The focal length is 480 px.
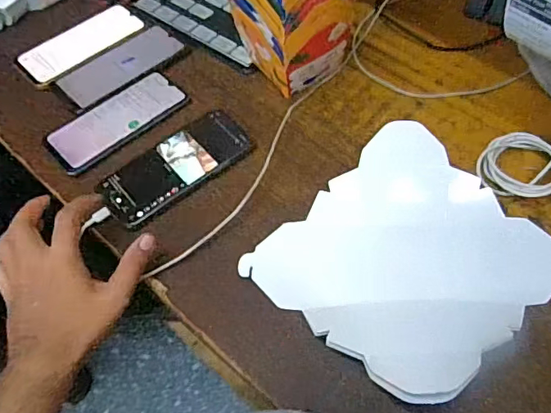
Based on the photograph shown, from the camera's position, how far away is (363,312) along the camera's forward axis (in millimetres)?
473

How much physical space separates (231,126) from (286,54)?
0.112m

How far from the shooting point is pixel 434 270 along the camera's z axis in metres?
0.495

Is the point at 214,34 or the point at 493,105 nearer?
the point at 493,105

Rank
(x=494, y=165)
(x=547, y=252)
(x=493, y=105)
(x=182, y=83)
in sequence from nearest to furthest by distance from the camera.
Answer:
1. (x=547, y=252)
2. (x=494, y=165)
3. (x=493, y=105)
4. (x=182, y=83)

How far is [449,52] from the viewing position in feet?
2.067

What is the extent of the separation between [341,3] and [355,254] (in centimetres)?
27.2

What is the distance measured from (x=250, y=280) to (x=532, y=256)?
286 millimetres

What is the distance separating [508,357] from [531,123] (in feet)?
0.961

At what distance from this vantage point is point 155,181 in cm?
56.4

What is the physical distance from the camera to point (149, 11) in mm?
732

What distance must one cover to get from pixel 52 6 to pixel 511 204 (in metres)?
0.709

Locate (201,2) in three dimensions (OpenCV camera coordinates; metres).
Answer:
(-0.103, -0.306, 0.741)

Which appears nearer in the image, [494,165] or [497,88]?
[494,165]

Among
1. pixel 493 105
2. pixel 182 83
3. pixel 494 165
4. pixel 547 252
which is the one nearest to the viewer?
pixel 547 252

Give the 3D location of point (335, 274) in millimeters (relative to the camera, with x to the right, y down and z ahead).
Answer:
(65, 70, 497)

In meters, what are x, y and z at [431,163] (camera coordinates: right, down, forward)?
(0.172, -0.048, 0.504)

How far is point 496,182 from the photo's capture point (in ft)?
1.633

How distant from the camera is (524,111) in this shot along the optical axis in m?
0.556

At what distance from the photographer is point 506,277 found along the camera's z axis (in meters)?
0.463

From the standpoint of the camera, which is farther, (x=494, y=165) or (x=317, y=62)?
(x=317, y=62)

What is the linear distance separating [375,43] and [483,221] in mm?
304

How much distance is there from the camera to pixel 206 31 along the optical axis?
0.698 m
